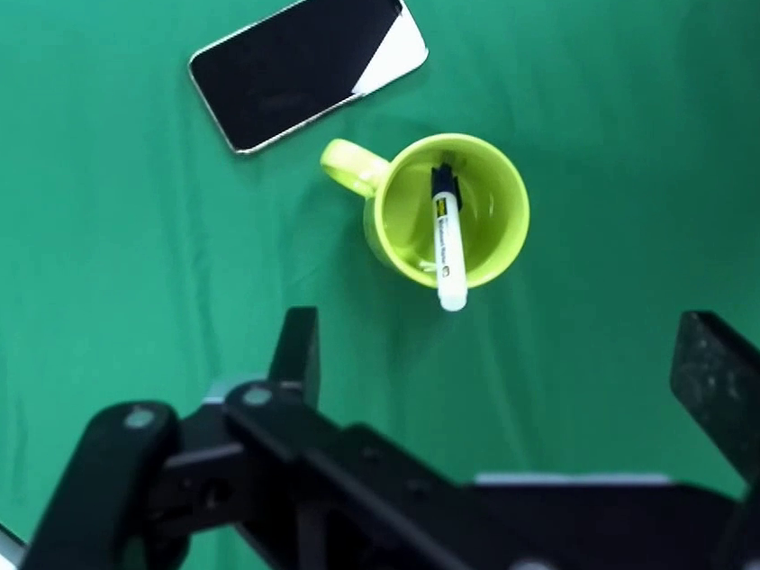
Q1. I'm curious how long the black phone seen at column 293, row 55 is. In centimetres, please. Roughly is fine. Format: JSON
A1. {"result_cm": 15}

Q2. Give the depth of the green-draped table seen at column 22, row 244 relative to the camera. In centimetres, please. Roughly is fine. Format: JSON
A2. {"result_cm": 42}

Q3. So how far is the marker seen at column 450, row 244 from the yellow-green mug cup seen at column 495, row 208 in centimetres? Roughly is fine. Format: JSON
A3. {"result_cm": 6}

